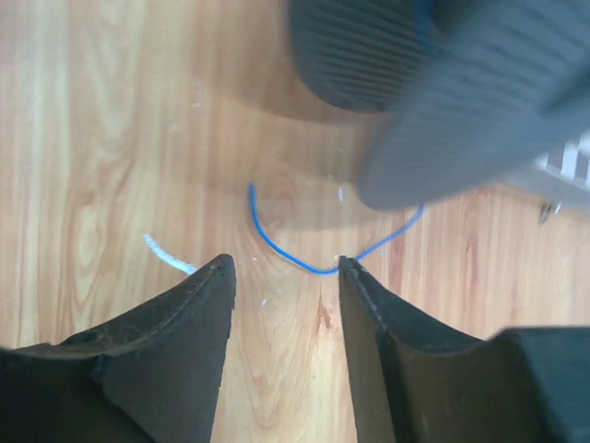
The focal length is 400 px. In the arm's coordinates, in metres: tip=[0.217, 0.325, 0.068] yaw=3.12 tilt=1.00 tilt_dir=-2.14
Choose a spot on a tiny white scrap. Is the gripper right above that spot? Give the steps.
Tiny white scrap: at (164, 256)
Where the gripper would land: (216, 248)
Offset right in the image ≈ -0.025 m
Offset up in the image ≈ -0.001 m
Image right, in the arm's axes = (cos(yaw), sin(yaw)) = (cos(3.12), sin(3.12)) = (-1.000, 0.022)
Image up, in the arm's axes = (-sin(yaw), cos(yaw)) = (-0.022, -1.000)
Move = offset right × image right + offset up × image up = -0.025 × (-1.000, 0.022) + (-0.001) × (-0.022, -1.000) = (0.025, 0.000) m
New position = tip + move = (0.217, 0.325) + (0.025, 0.000) = (0.242, 0.325) m
Distance to move = √(0.025² + 0.000²) = 0.025 m
Lined up (within 0.02 m)? 0.025 ≥ 0.02, so no
